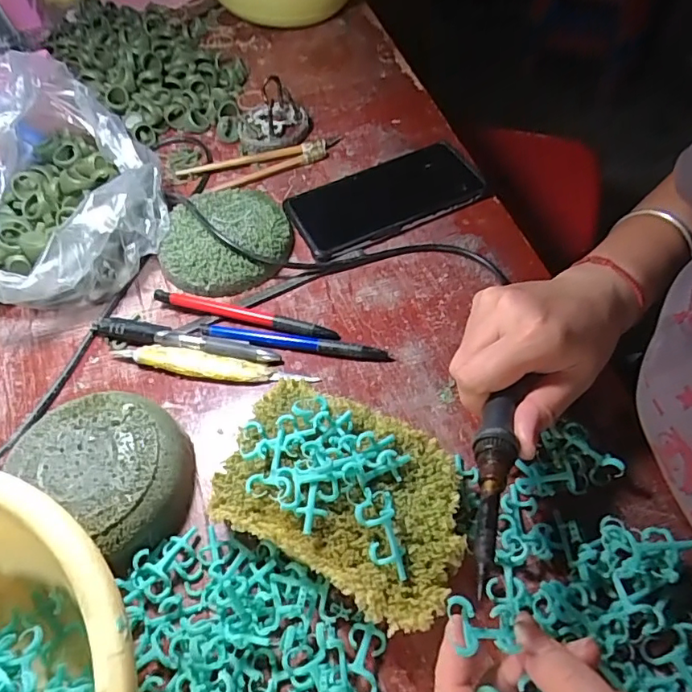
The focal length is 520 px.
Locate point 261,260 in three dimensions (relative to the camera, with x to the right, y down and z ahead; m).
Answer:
(-0.065, -0.066, 0.402)

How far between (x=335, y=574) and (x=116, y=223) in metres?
0.28

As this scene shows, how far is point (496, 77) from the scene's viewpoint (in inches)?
65.81

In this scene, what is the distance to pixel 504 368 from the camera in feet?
0.92

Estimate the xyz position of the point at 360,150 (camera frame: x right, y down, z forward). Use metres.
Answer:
(0.014, -0.188, 0.502)

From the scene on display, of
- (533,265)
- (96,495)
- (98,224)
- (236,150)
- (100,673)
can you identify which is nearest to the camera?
(100,673)

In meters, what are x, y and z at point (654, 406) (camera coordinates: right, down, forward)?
(0.156, 0.031, 0.264)

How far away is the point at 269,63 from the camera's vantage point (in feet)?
1.96

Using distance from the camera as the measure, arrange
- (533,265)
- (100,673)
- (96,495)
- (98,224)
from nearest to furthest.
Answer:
(100,673) < (96,495) < (98,224) < (533,265)

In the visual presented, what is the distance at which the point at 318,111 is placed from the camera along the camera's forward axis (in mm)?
540

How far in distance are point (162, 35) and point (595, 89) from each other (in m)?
1.67

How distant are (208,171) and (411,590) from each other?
1.307 feet

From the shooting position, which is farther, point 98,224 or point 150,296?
point 150,296

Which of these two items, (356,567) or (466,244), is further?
(466,244)

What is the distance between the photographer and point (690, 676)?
24.6 centimetres

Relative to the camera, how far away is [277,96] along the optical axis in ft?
1.68

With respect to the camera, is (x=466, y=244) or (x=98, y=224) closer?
(x=98, y=224)

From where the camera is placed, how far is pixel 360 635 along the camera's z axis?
0.27 meters

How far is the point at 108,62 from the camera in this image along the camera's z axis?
0.57 meters

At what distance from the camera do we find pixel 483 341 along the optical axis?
0.30 meters

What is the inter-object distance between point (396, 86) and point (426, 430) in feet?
1.30

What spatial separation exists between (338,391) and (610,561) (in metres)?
0.18

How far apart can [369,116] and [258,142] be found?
116 millimetres
